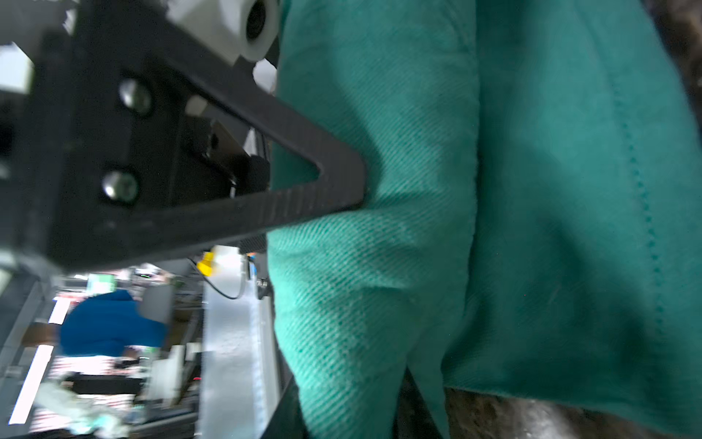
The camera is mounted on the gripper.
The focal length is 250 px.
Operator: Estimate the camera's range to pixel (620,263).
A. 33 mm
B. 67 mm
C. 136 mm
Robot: B
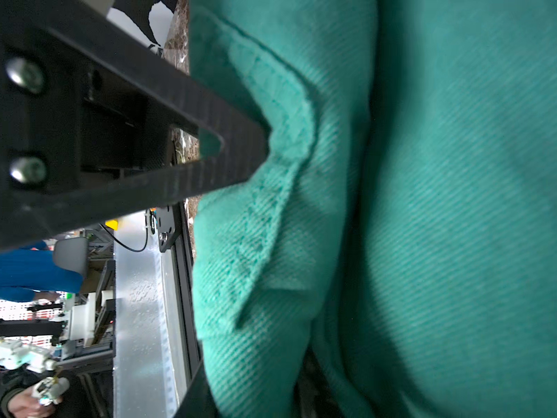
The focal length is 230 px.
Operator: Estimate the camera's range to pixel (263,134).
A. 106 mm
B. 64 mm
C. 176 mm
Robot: B
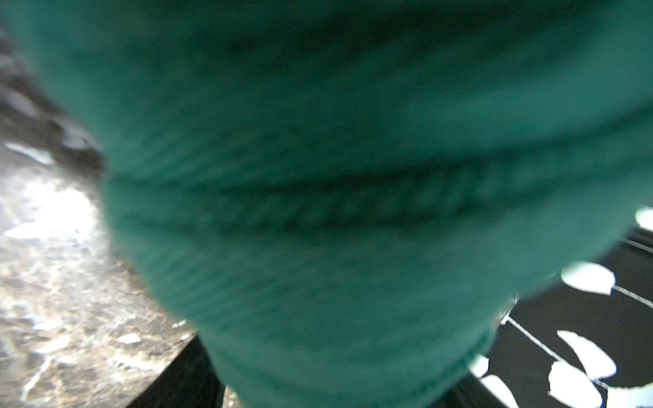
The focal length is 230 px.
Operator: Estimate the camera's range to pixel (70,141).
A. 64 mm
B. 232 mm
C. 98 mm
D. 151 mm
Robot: A
